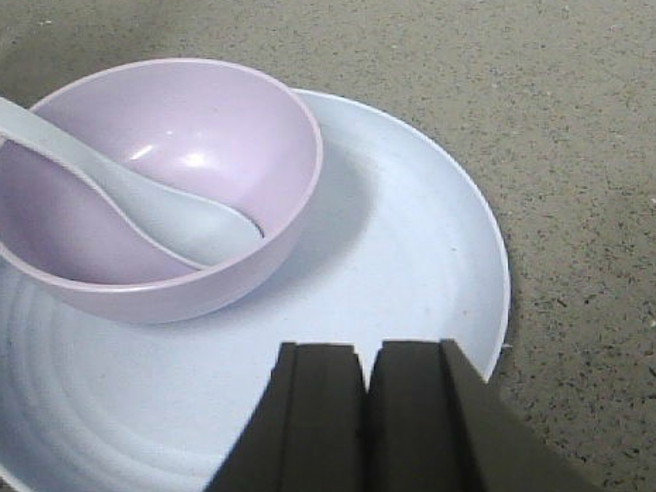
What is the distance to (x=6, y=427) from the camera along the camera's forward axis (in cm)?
26.0

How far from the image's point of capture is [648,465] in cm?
26.3

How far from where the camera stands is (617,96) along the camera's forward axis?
39.9 centimetres

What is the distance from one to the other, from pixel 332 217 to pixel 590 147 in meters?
0.15

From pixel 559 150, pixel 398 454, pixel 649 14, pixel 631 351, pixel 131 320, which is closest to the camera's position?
pixel 398 454

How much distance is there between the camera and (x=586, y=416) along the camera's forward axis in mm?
275

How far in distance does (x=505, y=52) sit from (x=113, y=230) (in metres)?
0.26

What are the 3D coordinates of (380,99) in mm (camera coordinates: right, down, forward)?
(30, -85, 400)

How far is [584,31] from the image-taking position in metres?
0.44

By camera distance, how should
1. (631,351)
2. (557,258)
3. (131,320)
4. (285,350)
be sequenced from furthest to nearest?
1. (557,258)
2. (631,351)
3. (131,320)
4. (285,350)

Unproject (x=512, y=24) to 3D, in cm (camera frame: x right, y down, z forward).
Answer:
(12.1, -14.6, 44.8)

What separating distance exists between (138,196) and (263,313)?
7.6 centimetres

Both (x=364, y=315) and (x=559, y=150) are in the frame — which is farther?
(x=559, y=150)

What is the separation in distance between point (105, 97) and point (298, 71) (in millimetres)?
130

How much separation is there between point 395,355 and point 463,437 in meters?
0.02

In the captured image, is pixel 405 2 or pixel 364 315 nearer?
pixel 364 315

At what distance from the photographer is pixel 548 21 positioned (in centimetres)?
45.0

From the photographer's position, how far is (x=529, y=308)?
0.31 m

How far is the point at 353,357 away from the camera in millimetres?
107

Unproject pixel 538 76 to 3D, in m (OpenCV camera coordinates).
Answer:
(0.127, -0.102, 0.412)

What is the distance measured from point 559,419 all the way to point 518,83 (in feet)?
0.70

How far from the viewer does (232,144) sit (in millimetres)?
339

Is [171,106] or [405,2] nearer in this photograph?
[171,106]
